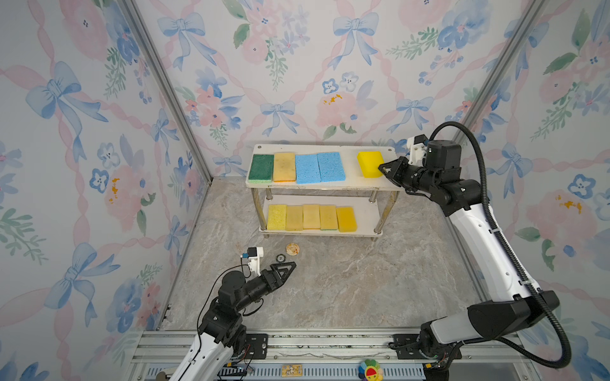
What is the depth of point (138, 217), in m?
0.740
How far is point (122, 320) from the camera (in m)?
0.693
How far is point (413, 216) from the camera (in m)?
1.088
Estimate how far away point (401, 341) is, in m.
0.760
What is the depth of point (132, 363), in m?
0.730
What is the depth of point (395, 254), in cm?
97.0
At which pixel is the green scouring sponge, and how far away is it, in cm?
(261, 167), 74.9 cm
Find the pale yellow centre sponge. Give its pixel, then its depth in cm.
(294, 214), 99.1 cm
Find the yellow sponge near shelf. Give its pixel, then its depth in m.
(347, 222), 0.963 m
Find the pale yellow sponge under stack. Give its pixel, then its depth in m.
(284, 170), 0.744 m
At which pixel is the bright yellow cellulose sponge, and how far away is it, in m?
(277, 219), 0.976 m
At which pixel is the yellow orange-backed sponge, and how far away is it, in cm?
(311, 221), 96.3 cm
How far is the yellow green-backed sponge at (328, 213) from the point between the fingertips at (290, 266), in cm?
31.6
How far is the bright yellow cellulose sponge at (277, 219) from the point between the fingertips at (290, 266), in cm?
26.9
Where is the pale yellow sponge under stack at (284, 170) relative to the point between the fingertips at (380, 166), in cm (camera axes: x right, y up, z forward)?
-29.4, -0.8, 2.2
